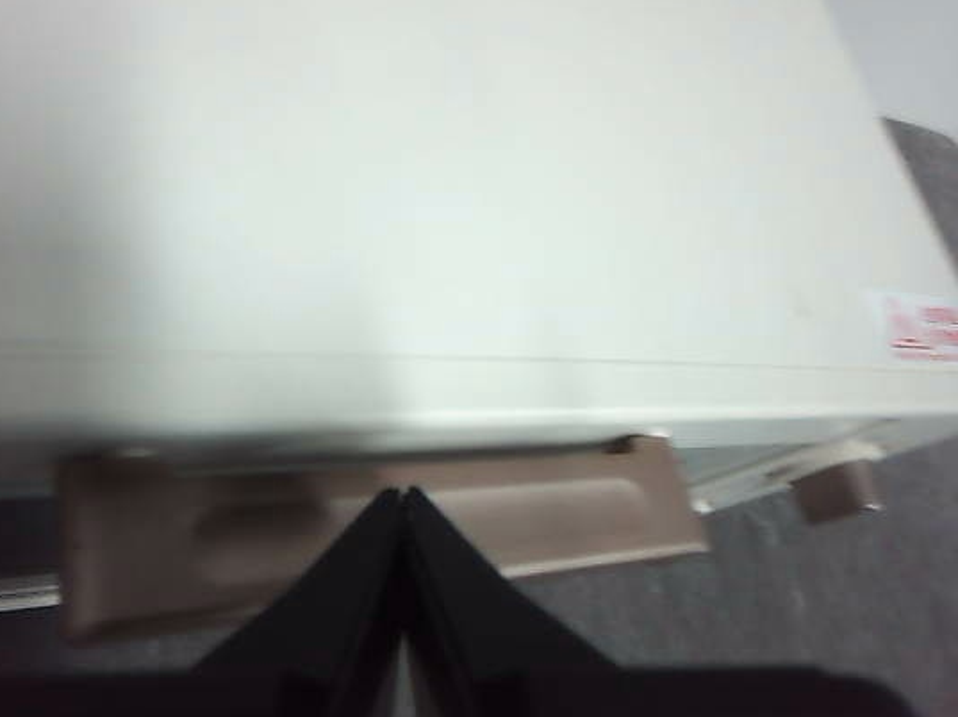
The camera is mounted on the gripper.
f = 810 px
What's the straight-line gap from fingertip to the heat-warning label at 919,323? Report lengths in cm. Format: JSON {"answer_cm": 19.8}
